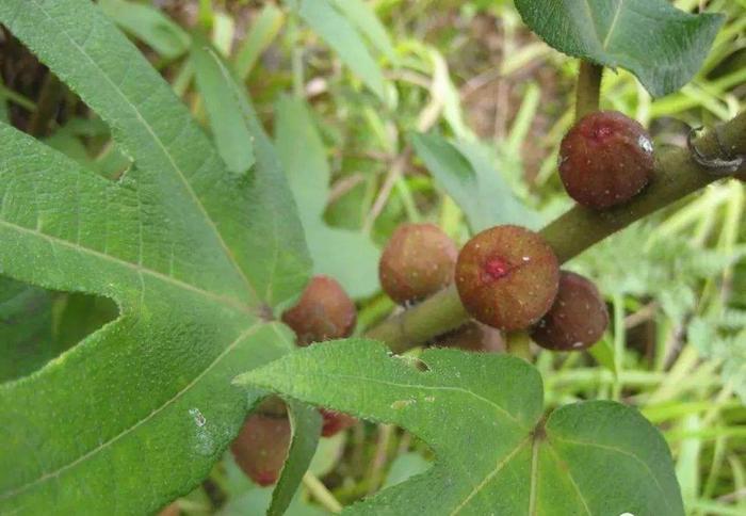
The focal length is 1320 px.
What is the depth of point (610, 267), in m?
0.357
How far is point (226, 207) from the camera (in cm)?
20.8
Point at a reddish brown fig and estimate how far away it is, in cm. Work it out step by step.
Pixel: (507, 277)
Opposite edges: (490, 228), (525, 327)
Size in the image = sqrt((525 - 490)^2 + (327 - 228)^2) = 105 px
Physical size ≈ 1.5 cm
Distance from the camera = focal length * physical size / size in the image = 1320 * 1.5 / 105 = 18.9 cm
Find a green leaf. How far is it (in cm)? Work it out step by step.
Pixel: (314, 197)
Opposite edges: (280, 99), (359, 295)
Size in the image = sqrt((359 - 280)^2 + (295 - 99)^2) = 211 px
Physical size ≈ 4.6 cm
Distance from the camera = focal length * physical size / size in the image = 1320 * 4.6 / 211 = 28.8 cm
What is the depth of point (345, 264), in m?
0.288
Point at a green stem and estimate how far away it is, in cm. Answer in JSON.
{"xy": [587, 89], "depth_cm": 19.7}
